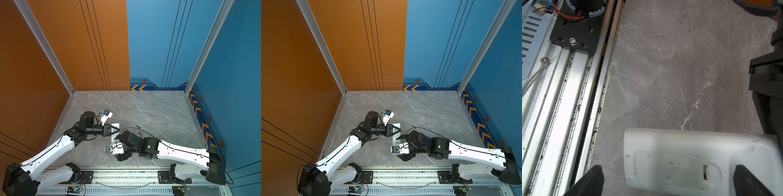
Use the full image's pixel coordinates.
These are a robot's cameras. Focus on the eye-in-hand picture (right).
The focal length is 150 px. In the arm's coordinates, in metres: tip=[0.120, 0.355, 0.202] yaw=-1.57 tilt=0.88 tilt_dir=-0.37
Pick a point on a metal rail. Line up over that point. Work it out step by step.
Metal rail: at (573, 96)
Spot straight below the gripper: (659, 168)
Gap right in the image ≈ -0.091 m
Gap up in the image ≈ 0.085 m
Image right, in the arm's axes = (cos(yaw), sin(yaw)) = (cos(-1.57), sin(-1.57)) = (0.001, -1.000)
Image up, in the arm's axes = (-sin(yaw), cos(yaw)) = (1.000, 0.001)
Move = gap right × image right + gap up × image up = -0.091 × (0.001, -1.000) + 0.085 × (1.000, 0.001) = (0.085, 0.091) m
Target = tip + move = (0.120, 0.355) + (0.085, 0.091) = (0.205, 0.446) m
Length of the move = √(0.085² + 0.091²) = 0.125 m
Lined up before moving (within 0.02 m)? 0.125 ≥ 0.02, so no
